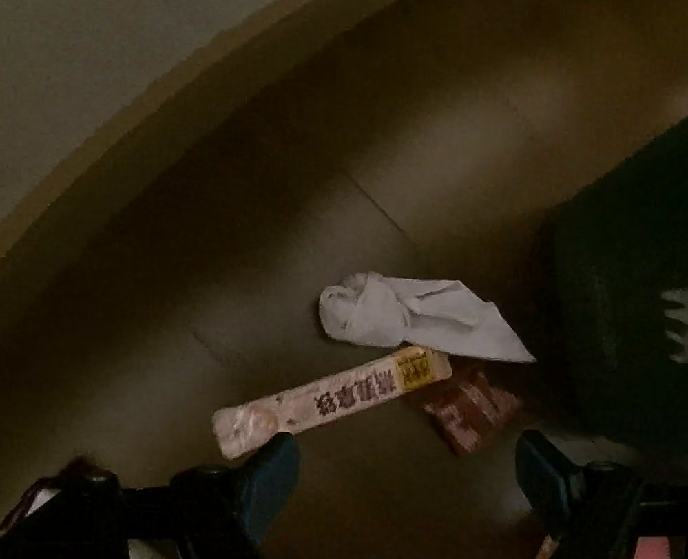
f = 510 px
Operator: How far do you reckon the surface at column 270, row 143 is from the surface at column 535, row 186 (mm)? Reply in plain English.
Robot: Going straight from the surface at column 270, row 143 to the surface at column 535, row 186 covers 192 mm.
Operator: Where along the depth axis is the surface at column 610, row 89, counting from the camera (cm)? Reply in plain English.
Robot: The surface at column 610, row 89 sits 37.9 cm from the camera.
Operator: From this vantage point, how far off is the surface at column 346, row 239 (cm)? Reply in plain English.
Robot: The camera is separated from the surface at column 346, row 239 by 33.3 cm.
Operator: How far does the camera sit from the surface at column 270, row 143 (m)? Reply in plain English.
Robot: The camera is separated from the surface at column 270, row 143 by 0.331 m.
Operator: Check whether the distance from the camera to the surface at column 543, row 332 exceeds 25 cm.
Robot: yes
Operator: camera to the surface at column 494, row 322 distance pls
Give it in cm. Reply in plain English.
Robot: Measured from the camera, the surface at column 494, row 322 is 32.7 cm away.
